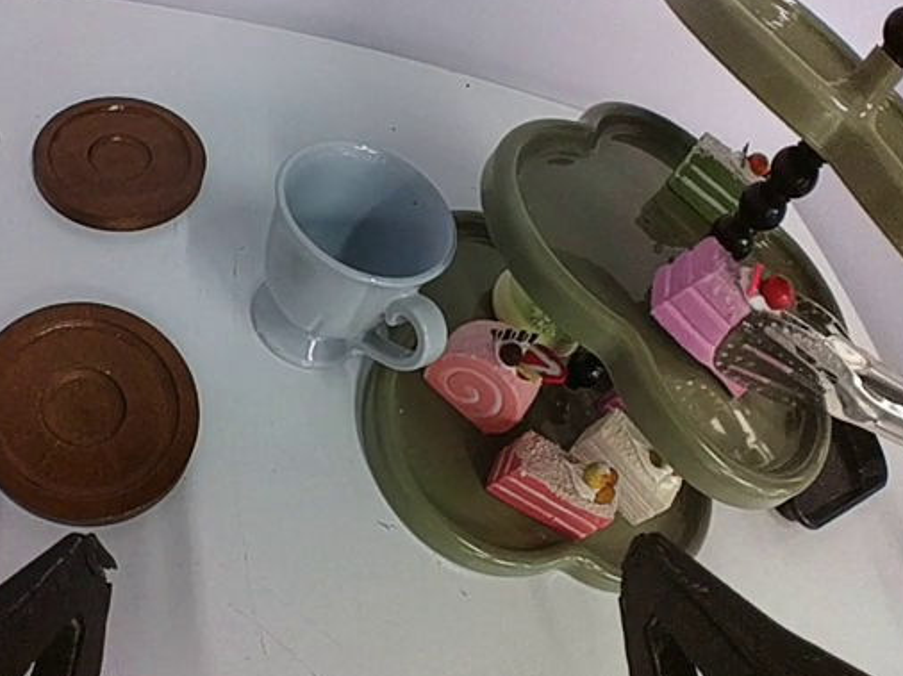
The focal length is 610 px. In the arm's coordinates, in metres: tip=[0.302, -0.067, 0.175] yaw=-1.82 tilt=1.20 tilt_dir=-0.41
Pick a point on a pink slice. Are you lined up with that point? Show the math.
Pink slice: at (550, 482)
Going straight down, the gripper lands at: (212, 645)
Gap right in the picture ≈ 0.155 m
Gap up in the picture ≈ 0.085 m
Picture right, in the arm's axes = (cos(yaw), sin(yaw)) = (cos(-1.82), sin(-1.82)) = (-0.247, -0.969)
Picture up, in the arm's axes = (-sin(yaw), cos(yaw)) = (0.969, -0.247)
Move = gap right * picture right + gap up * picture up = 0.155 * (-0.247, -0.969) + 0.085 * (0.969, -0.247) = (0.044, -0.171) m
Target = tip + move = (0.302, -0.067) + (0.044, -0.171) = (0.346, -0.238) m
Length of the move = sqrt(0.044^2 + (-0.171)^2) = 0.177 m
Lined up (within 0.02 m)? 0.177 >= 0.02, so no
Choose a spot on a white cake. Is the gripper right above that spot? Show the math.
White cake: at (627, 462)
Going straight down, the gripper lands at: (212, 645)
Gap right in the picture ≈ 0.213 m
Gap up in the picture ≈ 0.100 m
Picture right, in the arm's axes = (cos(yaw), sin(yaw)) = (cos(-1.82), sin(-1.82)) = (-0.247, -0.969)
Picture up, in the arm's axes = (-sin(yaw), cos(yaw)) = (0.969, -0.247)
Move = gap right * picture right + gap up * picture up = 0.213 * (-0.247, -0.969) + 0.100 * (0.969, -0.247) = (0.044, -0.231) m
Target = tip + move = (0.302, -0.067) + (0.044, -0.231) = (0.346, -0.298) m
Length of the move = sqrt(0.044^2 + (-0.231)^2) = 0.235 m
Lined up (within 0.02 m)? 0.235 >= 0.02, so no
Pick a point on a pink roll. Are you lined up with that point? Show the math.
Pink roll: at (484, 375)
Going straight down, the gripper lands at: (212, 645)
Gap right in the picture ≈ 0.118 m
Gap up in the picture ≈ 0.139 m
Picture right, in the arm's axes = (cos(yaw), sin(yaw)) = (cos(-1.82), sin(-1.82)) = (-0.247, -0.969)
Picture up, in the arm's axes = (-sin(yaw), cos(yaw)) = (0.969, -0.247)
Move = gap right * picture right + gap up * picture up = 0.118 * (-0.247, -0.969) + 0.139 * (0.969, -0.247) = (0.106, -0.149) m
Target = tip + move = (0.302, -0.067) + (0.106, -0.149) = (0.408, -0.216) m
Length of the move = sqrt(0.106^2 + (-0.149)^2) = 0.183 m
Lined up (within 0.02 m)? 0.183 >= 0.02, so no
